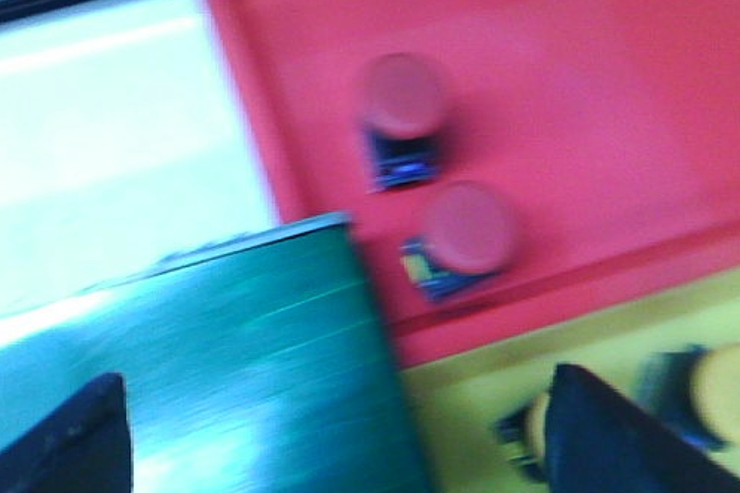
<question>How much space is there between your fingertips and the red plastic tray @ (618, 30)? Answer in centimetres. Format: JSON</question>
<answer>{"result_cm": 34.2}</answer>
